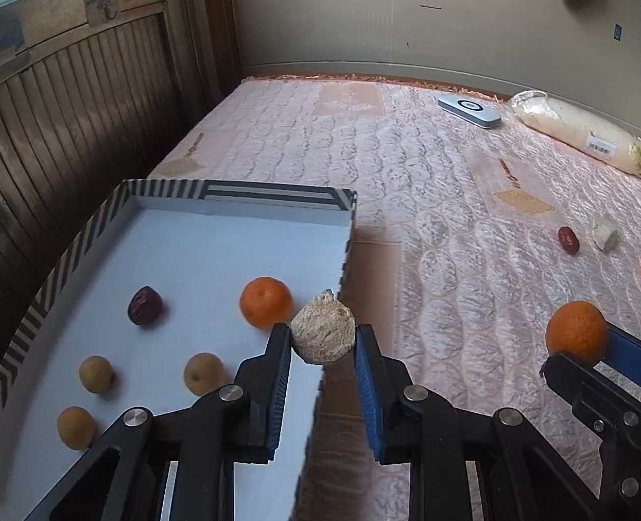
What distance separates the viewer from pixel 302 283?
217 millimetres

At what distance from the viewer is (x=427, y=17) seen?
53.7cm

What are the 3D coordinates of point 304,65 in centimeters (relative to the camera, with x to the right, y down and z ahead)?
(-3.9, -47.6, 67.2)

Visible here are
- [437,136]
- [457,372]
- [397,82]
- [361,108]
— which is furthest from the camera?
[397,82]

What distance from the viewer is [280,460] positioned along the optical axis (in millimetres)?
141

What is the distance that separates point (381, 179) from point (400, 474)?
0.831 ft

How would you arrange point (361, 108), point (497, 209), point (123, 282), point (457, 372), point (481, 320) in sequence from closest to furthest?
1. point (457, 372)
2. point (481, 320)
3. point (123, 282)
4. point (497, 209)
5. point (361, 108)

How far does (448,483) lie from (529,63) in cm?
88.5

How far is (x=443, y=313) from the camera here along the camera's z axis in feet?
0.648

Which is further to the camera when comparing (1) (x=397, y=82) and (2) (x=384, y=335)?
(1) (x=397, y=82)

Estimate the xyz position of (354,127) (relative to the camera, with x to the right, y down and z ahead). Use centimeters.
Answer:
(4.4, -16.7, 37.5)

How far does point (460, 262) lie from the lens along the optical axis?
0.226 metres

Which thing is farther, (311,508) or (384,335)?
(384,335)

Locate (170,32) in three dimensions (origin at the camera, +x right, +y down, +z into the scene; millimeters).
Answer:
(-281, -427, 430)

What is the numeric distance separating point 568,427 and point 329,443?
15.3 centimetres

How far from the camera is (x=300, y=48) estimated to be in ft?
2.102

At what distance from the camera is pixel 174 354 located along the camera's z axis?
0.596 ft

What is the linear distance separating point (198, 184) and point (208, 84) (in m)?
0.522

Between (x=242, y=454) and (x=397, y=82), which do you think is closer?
(x=242, y=454)

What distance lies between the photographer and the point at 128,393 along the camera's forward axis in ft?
0.530

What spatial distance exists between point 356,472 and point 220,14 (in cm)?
81.1

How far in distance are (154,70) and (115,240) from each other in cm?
38.9

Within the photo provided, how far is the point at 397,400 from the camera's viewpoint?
0.078 meters
